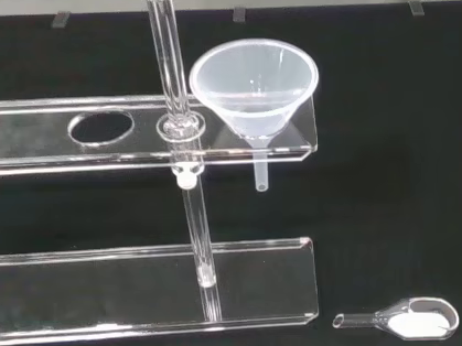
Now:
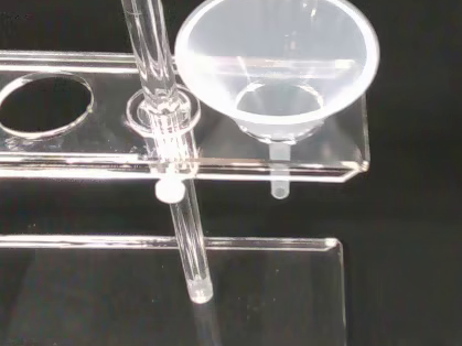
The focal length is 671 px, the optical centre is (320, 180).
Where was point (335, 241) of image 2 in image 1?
[307, 239]
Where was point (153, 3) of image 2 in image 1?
[175, 52]
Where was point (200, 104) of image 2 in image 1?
[204, 119]
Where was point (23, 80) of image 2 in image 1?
[88, 114]
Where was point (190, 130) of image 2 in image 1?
[198, 137]
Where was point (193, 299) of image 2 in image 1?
[201, 284]
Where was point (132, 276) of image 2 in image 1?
[153, 273]
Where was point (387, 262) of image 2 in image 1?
[347, 252]
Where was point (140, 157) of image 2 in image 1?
[165, 152]
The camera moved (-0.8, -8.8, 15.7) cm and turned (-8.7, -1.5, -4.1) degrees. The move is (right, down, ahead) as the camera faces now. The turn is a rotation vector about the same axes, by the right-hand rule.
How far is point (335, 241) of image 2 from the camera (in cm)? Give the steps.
Match in image 1: (307, 239)
Lens distortion: small
Corrected for the turn = (307, 239) rotated by (8.7, 1.5, 4.1) degrees = (324, 137)
Disparity in y = 137 − 241 = -104 px
Pixels from centre = 137 − 180 = -43 px
Depth = (focal length × move down − pixels from centre × move ahead) / disparity = (671 × (-8.8) − (-43) × 15.7) / (-104) = (-5904.8 − (-675.1)) / (-104) = -5229.7 / (-104) = 50.3 cm
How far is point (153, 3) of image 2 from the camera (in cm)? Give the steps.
Match in image 1: (175, 52)
Lens distortion: small
Corrected for the turn = (175, 52) rotated by (8.7, 1.5, 4.1) degrees = (201, -67)
Disparity in y = -67 − 3 = -70 px
Pixels from centre = -67 − 180 = -247 px
Depth = (focal length × move down − pixels from centre × move ahead) / disparity = (671 × (-8.8) − (-247) × 15.7) / (-70) = (-5904.8 − (-3877.9)) / (-70) = -2026.9 / (-70) = 29.0 cm
